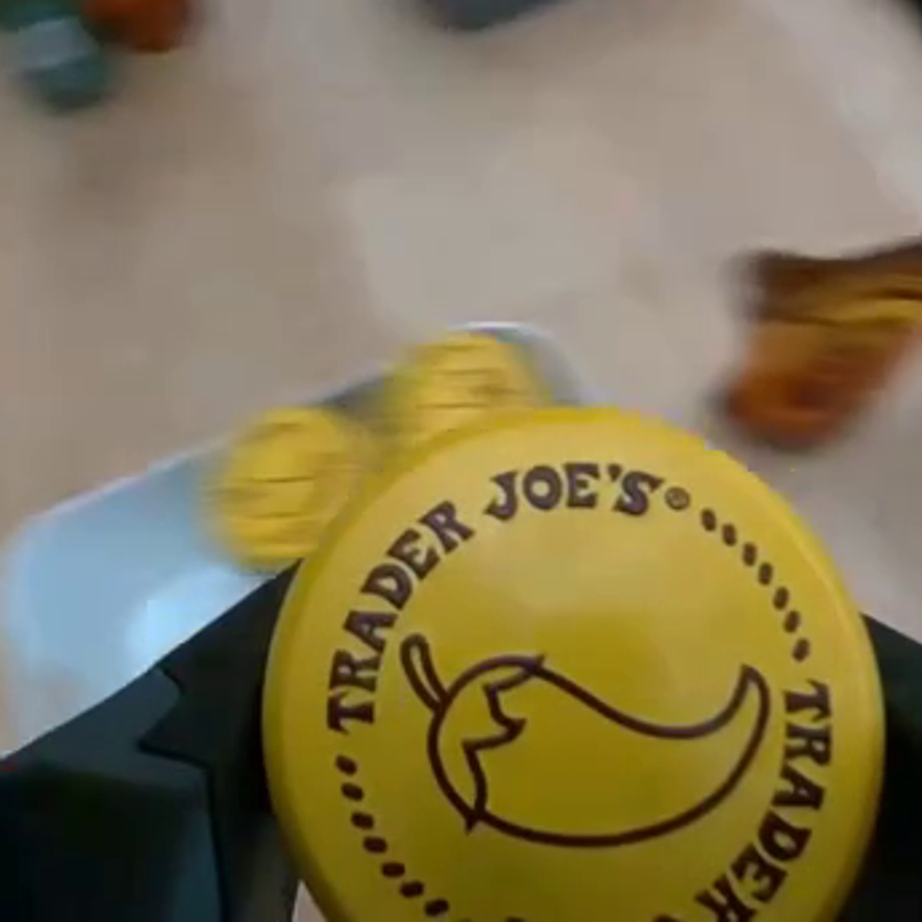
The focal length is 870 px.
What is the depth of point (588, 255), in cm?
39.0
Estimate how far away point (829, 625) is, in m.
0.07
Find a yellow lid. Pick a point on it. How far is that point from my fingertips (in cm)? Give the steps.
Where the fingertips would meet: pixel (537, 595), depth ≈ 10.9 cm
Yellow lid: pixel (569, 666), depth ≈ 6.5 cm
Ahead = object depth - fingertip depth = 6.5 - 10.9 = -4.4 cm
Right of the fingertips ≈ -0.2 cm
Down from the fingertips ≈ -0.2 cm
Straight-line distance = √(ahead² + right² + down²) = √((-4.4)² + (-0.2)² + (-0.2)²) = 4.4 cm
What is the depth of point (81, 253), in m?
0.42
